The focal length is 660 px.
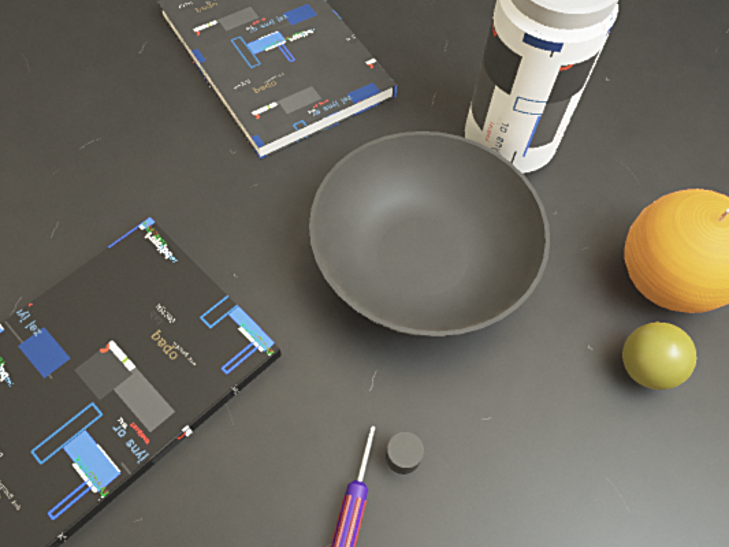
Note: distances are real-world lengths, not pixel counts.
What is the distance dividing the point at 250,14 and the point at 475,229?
26.9 centimetres

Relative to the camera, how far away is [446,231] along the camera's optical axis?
48.3 cm

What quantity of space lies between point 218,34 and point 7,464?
0.365m

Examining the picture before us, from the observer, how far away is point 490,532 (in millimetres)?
388

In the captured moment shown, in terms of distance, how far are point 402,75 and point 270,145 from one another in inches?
5.23

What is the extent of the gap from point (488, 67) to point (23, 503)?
0.395m

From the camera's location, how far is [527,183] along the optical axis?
0.458 meters

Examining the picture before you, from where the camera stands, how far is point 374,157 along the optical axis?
47.7 cm

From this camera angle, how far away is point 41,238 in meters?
0.474

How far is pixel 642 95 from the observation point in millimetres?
559

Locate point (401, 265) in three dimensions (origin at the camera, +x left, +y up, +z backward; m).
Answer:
(-0.026, 0.005, -0.469)

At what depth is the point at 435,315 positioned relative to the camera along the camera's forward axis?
0.446m

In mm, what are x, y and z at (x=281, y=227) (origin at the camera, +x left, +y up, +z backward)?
(61, 33, -485)

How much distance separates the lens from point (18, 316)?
43.1 cm

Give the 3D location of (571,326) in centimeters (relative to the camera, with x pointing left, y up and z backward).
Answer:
(-14.1, -3.6, -45.5)

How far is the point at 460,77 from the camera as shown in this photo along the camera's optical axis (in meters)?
0.562
